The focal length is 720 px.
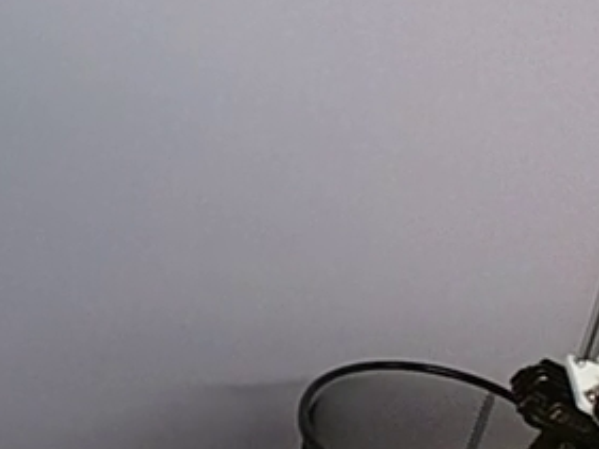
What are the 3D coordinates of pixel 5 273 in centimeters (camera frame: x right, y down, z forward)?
(-28.4, 4.6, 65.2)

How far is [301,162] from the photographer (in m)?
0.76

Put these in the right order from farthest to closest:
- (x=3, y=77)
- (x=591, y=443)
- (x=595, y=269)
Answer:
(x=595, y=269) > (x=3, y=77) > (x=591, y=443)

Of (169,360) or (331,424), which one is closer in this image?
(169,360)

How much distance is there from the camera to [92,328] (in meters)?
0.71

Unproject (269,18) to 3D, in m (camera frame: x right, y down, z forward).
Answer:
(-0.026, -0.206, 0.696)

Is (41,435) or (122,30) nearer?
(122,30)

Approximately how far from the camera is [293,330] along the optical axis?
81.3cm

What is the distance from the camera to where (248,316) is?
782mm

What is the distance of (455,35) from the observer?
794 millimetres

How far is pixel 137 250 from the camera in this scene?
70.6 cm

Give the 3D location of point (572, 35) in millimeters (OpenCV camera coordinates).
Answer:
(358, -246, 872)

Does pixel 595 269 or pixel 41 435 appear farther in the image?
pixel 595 269

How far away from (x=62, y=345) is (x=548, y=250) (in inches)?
25.61

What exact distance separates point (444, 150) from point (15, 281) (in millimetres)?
499

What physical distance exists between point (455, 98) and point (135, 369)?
0.47 m

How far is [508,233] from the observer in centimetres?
91.5

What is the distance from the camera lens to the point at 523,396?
36.5 cm

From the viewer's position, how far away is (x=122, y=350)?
729 mm

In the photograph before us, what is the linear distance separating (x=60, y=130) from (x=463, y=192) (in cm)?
47.9

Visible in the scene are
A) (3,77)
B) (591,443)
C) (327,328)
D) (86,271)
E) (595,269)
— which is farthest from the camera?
(595,269)

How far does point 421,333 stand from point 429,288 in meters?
0.06

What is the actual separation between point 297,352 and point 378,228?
170 millimetres
